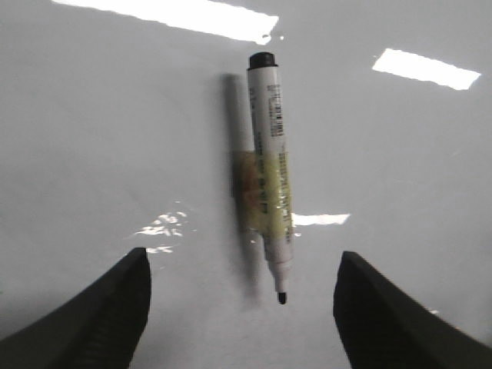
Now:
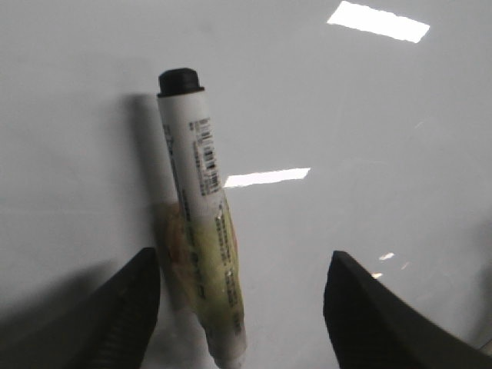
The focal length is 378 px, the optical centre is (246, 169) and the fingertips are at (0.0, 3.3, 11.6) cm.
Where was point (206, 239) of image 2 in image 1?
[272, 168]
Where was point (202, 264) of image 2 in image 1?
[267, 186]
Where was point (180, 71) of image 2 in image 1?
[263, 53]
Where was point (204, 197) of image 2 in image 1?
[273, 138]
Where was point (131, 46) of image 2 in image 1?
[230, 42]
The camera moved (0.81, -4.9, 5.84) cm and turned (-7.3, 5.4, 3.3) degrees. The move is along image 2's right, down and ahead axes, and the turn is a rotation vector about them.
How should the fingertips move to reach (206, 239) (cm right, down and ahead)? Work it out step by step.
Match in image 1: (272, 168)
Lens distortion: small
Corrected for the turn = (272, 168) rotated by (7.3, -5.4, -3.3) degrees = (235, 119)
Disparity in y = 119 - 239 = -120 px
Pixels from centre = 119 - 169 = -50 px
Depth = (focal length · move down - pixels from centre · move ahead) / disparity = (378 · (-4.9) - (-50) · 5.84) / (-120) = (-1852.2 - (-292)) / (-120) = -1560.2 / (-120) = 13.0 cm
Right of the camera = (x - centre x) · depth / focal length = (206 - 246) · 13.0 / 378 = -1.4 cm
Down from the camera = (y - centre y) · depth / focal length = (239 - 169) · 13.0 / 378 = 2.4 cm
From the fingertips = (right, down, depth) - fingertips = (-1.4, 2.4, 13.0) - (0.0, 3.3, 11.6) = (-1.4, -0.9, 1.4) cm
Would closing now pinch that exact spot? no
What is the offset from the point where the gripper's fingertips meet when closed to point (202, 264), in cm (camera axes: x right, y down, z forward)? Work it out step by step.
Match in image 1: (267, 186)
Lens distortion: small
Corrected for the turn = (267, 186) rotated by (7.3, -5.4, -3.3) degrees = (231, 138)
Disparity in y = 138 - 264 = -126 px
Pixels from centre = 138 - 169 = -31 px
Depth = (focal length · move down - pixels from centre · move ahead) / disparity = (378 · (-4.9) - (-31) · 5.84) / (-126) = (-1852.2 - (-181.04)) / (-126) = -1671.16 / (-126) = 13.3 cm
Right of the camera = (x - centre x) · depth / focal length = (202 - 246) · 13.3 / 378 = -1.5 cm
Down from the camera = (y - centre y) · depth / focal length = (264 - 169) · 13.3 / 378 = 3.3 cm
From the fingertips = (right, down, depth) - fingertips = (-1.5, 3.3, 13.3) - (0.0, 3.3, 11.6) = (-1.5, 0.0, 1.7) cm
Would closing now pinch that exact spot? no
